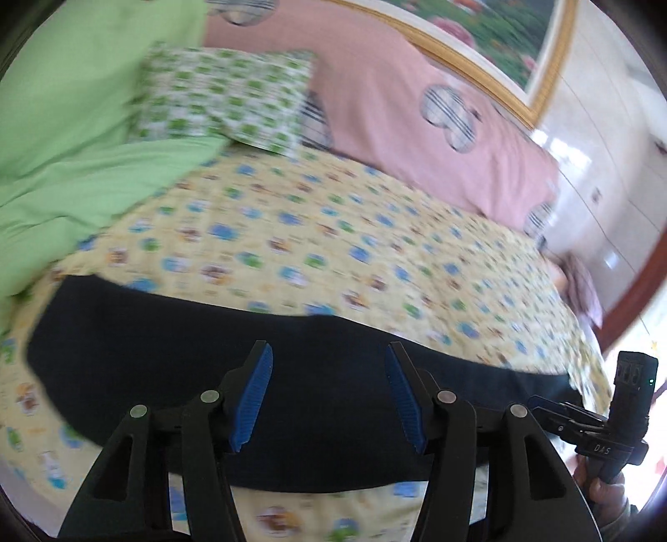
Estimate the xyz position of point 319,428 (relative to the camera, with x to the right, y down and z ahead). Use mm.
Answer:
(-7, 126, 190)

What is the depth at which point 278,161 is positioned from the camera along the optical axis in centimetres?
49.5

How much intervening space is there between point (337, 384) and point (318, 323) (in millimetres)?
66

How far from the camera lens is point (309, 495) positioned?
6.02 inches

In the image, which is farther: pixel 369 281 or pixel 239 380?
pixel 369 281

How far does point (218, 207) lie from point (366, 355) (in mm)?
302

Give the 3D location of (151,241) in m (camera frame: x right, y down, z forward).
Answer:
(-0.228, -0.049, 0.272)

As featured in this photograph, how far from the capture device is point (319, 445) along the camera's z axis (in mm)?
180

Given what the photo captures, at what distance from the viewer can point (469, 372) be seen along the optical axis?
274 millimetres

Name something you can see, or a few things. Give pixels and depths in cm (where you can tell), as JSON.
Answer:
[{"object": "pink headboard cover", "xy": [416, 108], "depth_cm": 50.0}, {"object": "yellow cartoon-print sheet", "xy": [333, 234], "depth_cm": 40.5}, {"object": "green duvet", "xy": [62, 138]}, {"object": "green checked pillow", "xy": [224, 100], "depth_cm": 36.1}, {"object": "dark navy pants", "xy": [216, 355], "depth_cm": 18.8}]

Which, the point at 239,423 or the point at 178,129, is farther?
the point at 178,129

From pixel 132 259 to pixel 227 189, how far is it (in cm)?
20.8

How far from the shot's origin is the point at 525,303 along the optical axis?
472 mm

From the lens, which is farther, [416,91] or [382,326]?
[416,91]

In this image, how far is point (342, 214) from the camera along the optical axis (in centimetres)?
45.4

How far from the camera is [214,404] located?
69 mm

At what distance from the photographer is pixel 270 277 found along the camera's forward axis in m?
0.31

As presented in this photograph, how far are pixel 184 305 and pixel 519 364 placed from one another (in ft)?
1.57
